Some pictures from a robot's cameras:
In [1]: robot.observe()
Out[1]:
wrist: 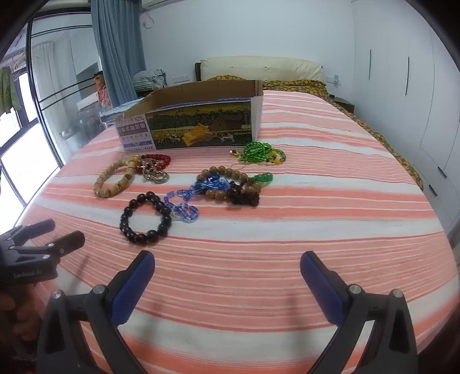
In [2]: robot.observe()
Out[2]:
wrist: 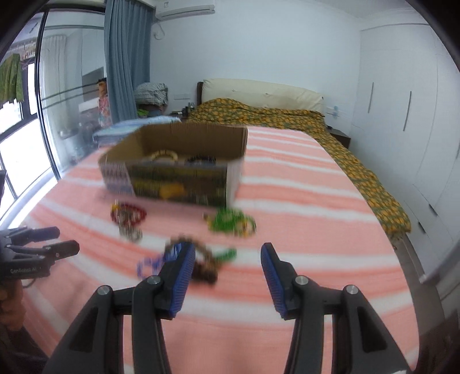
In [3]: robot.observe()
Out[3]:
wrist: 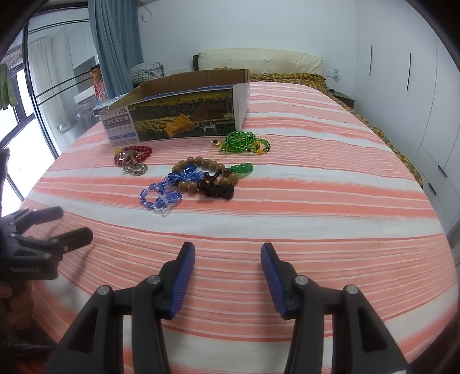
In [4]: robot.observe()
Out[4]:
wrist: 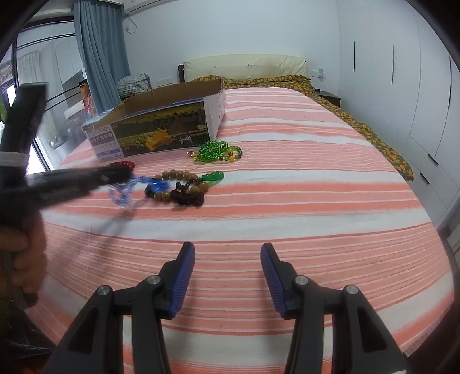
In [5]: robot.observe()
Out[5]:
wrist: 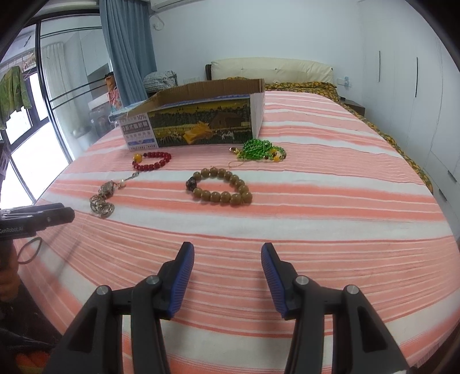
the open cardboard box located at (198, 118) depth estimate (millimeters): 265
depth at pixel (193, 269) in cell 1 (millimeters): 143
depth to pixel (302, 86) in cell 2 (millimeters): 1938
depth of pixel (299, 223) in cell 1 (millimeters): 168
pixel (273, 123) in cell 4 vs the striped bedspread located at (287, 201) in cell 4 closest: striped bedspread located at (287, 201) in cell 4
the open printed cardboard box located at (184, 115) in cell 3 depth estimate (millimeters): 252
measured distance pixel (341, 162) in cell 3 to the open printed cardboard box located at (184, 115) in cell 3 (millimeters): 247
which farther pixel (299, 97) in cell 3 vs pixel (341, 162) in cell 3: pixel (299, 97) in cell 3
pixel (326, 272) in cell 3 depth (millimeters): 114
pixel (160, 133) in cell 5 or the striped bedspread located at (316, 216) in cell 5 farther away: pixel (160, 133) in cell 5
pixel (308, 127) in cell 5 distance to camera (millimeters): 322
